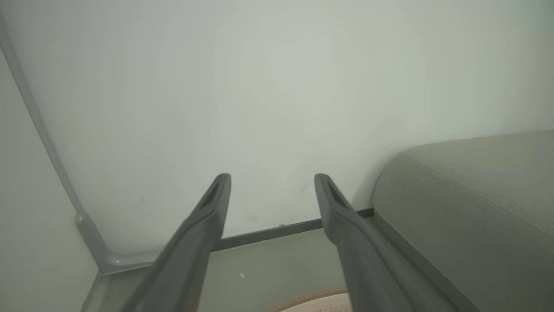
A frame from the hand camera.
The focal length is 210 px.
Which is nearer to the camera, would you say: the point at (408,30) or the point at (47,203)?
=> the point at (47,203)
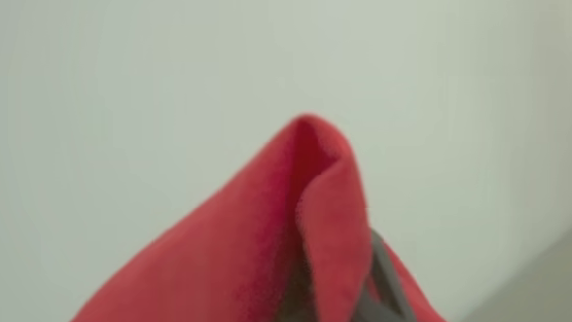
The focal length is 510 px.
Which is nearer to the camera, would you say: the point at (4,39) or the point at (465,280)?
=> the point at (4,39)
